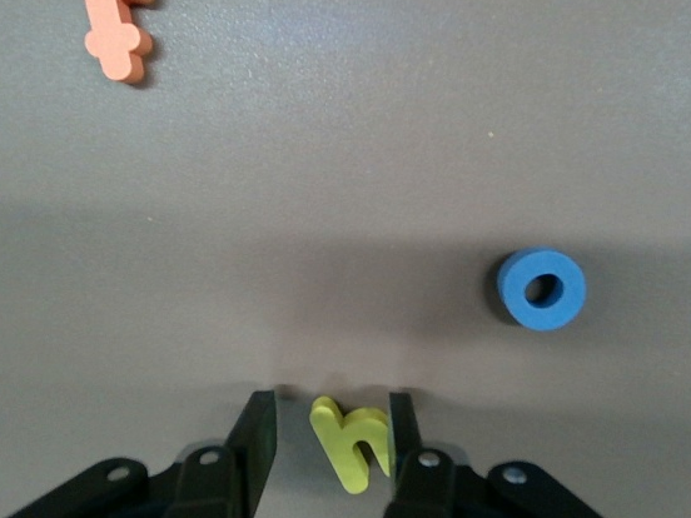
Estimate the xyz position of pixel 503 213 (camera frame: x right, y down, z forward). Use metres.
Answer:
(0.049, -0.014, 0.148)

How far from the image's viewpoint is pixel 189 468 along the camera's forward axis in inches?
4.59

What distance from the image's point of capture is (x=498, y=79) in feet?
0.460

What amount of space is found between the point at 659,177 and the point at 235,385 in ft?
0.495

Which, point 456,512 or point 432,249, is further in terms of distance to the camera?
point 432,249

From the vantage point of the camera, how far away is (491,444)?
0.163 meters

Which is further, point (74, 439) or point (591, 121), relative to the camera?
point (74, 439)

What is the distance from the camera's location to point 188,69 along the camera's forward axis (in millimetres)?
148

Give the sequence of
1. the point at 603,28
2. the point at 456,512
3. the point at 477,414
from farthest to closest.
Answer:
the point at 477,414 → the point at 603,28 → the point at 456,512

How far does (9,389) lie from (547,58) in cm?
21.0

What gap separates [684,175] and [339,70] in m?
0.109

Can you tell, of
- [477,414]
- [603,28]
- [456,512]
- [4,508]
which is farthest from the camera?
[4,508]

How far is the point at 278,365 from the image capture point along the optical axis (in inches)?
6.48

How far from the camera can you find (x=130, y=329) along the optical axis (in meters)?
0.167

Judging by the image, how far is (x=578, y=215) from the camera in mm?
146

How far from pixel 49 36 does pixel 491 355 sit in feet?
0.563

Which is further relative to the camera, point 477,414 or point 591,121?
point 477,414

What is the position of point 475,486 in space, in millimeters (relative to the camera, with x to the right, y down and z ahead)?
(31, 54, 114)

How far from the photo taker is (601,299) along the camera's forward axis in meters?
0.150

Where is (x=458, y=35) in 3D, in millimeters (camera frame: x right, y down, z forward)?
(33, -66, 139)

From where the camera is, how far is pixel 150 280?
163 millimetres

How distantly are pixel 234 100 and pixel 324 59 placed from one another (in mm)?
30

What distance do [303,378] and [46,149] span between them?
111 mm
